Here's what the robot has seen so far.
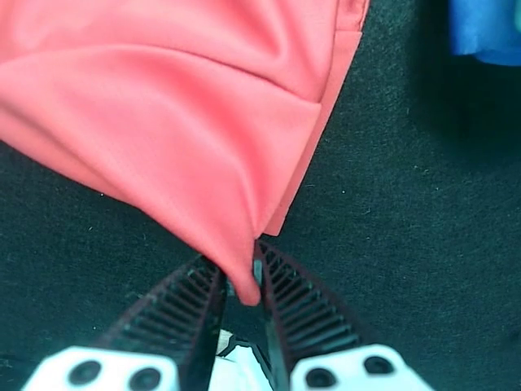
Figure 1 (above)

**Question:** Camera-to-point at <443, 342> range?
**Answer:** Looks like 0.236 m.

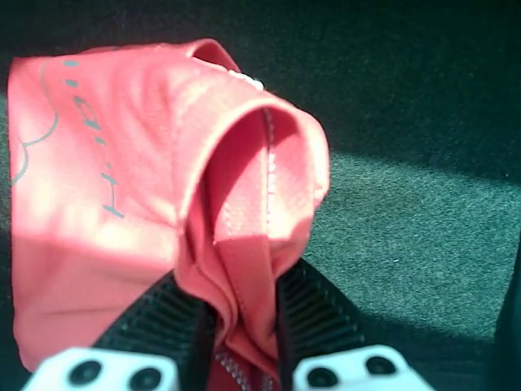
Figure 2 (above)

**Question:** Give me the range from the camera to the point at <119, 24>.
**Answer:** About 0.187 m from the camera.

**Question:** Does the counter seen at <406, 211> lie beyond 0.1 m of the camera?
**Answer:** yes

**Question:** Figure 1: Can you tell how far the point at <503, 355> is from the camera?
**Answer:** Close to 0.240 m.

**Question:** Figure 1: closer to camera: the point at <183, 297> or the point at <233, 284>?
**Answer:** the point at <183, 297>

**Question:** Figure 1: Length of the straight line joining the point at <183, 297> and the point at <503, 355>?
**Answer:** Just about 0.240 m.

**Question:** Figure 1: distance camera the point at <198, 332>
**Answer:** Around 0.089 m.

